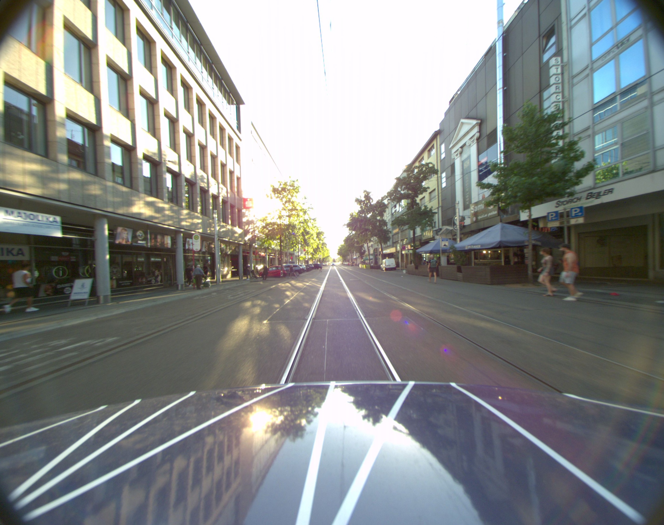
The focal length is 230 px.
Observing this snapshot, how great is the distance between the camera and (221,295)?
45.1 feet

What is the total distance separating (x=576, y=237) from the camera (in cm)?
1279

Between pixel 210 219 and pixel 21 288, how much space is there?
438 inches

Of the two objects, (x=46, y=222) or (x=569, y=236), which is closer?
(x=46, y=222)

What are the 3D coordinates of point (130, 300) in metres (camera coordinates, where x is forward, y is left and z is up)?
(11.64, 10.13, -1.77)

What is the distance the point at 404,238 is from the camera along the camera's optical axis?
42.3 m

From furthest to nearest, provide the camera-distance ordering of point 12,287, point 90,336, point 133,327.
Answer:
point 12,287 → point 133,327 → point 90,336

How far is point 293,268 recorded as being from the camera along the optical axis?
1097 inches

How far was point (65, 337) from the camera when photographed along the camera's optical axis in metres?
5.98

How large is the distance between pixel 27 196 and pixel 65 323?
14.2 feet

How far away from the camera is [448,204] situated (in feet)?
86.3

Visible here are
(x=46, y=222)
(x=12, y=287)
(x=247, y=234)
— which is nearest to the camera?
(x=46, y=222)

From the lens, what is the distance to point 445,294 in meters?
10.7

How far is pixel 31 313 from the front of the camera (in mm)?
8778

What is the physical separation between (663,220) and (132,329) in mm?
19770

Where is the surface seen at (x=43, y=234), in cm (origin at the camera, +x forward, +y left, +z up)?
(807, 1004, 107)

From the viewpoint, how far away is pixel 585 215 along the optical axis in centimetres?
1171

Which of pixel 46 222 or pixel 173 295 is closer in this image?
pixel 46 222

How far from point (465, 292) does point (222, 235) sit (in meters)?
18.9

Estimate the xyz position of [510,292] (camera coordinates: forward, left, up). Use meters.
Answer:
(10.21, -7.77, -1.20)

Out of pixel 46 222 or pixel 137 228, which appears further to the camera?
pixel 137 228

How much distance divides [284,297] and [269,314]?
422 cm

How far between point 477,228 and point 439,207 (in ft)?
40.8
